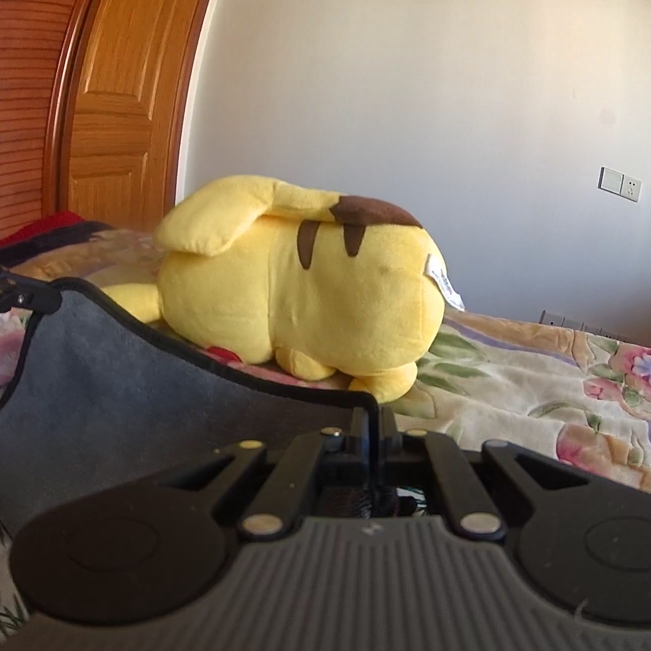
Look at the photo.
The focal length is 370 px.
The physical width of the plush toy seen at (311, 310) comes out to 21.0cm.
